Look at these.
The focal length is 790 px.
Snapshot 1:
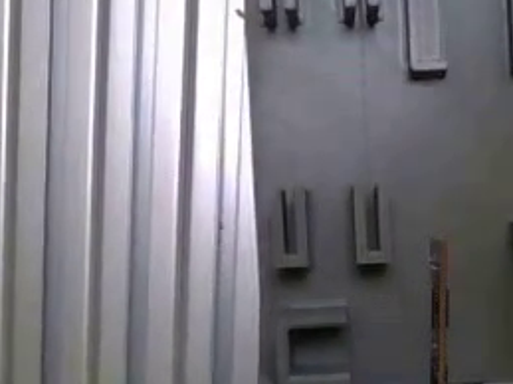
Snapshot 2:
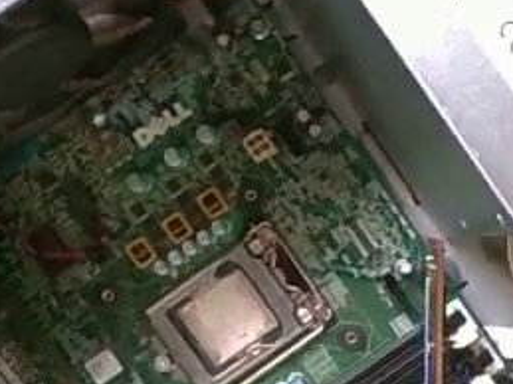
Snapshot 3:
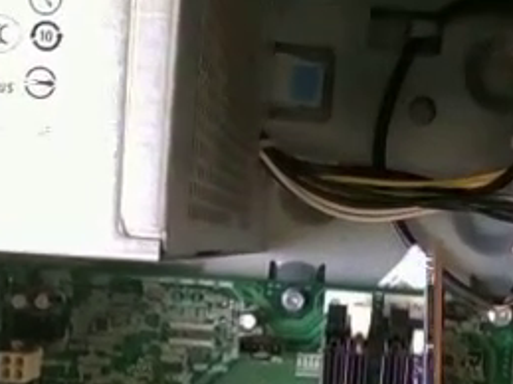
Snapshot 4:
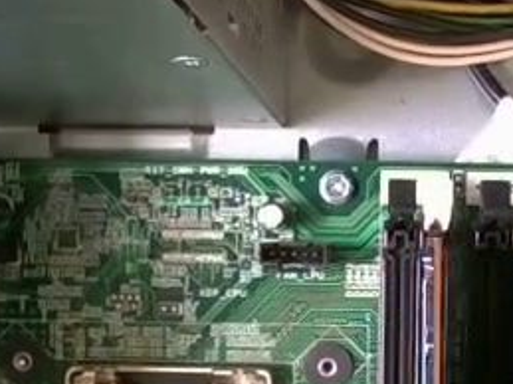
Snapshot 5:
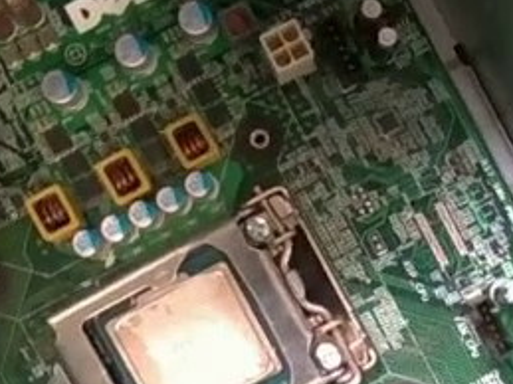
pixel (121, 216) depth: 7.6 inches
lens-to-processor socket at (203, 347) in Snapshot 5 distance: 7.5 inches
